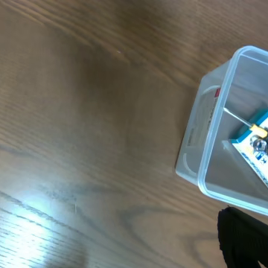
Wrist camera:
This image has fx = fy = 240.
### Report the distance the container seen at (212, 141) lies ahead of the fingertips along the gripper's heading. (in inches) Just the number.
7.0

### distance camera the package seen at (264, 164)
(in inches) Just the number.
14.0

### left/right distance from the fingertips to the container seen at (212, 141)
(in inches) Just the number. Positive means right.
+5.0

